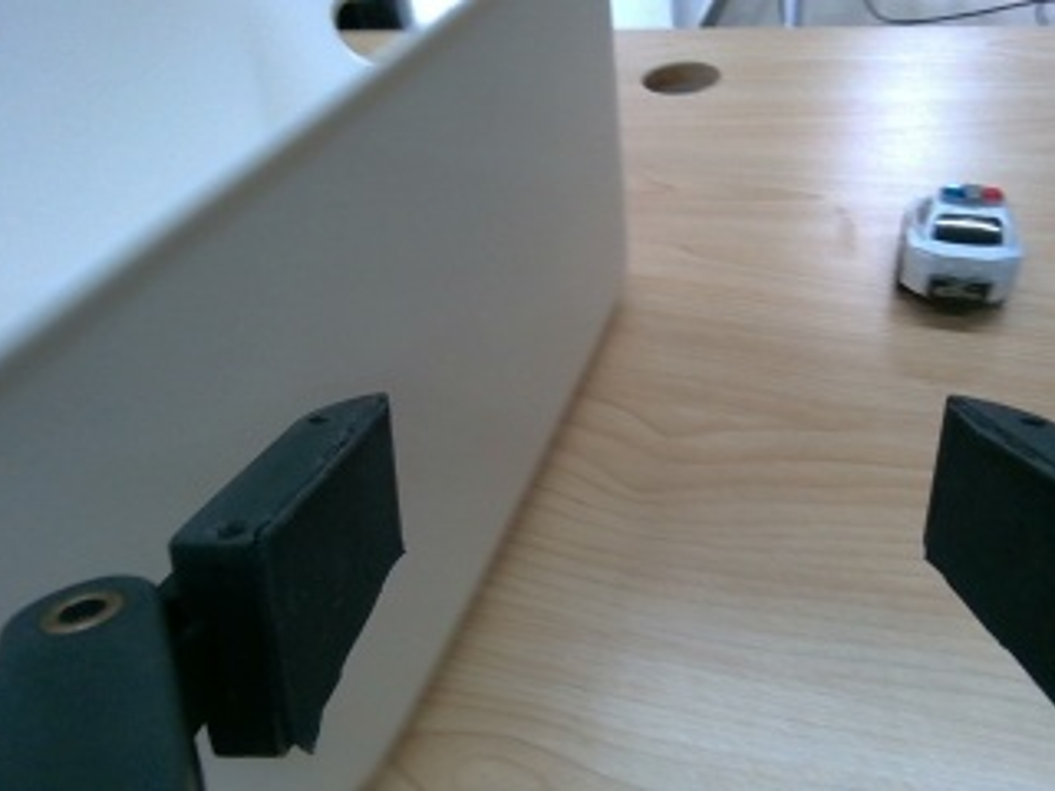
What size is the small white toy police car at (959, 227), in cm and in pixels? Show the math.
Real size: about 4.3 cm
Opposite edges: (959, 186), (959, 301)
Size in pixels = 301 - 186 = 115 px
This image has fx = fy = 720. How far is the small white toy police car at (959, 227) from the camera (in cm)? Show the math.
Depth = focal length * real size / size in pixels = 720 * 4.3 / 115 = 26.9 cm
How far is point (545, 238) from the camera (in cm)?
21.7
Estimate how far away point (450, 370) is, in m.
0.175
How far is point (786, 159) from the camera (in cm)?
36.8
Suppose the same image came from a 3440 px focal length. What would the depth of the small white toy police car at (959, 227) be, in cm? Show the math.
Depth = focal length * real size / size in pixels = 3440 * 4.3 / 115 = 128.6 cm
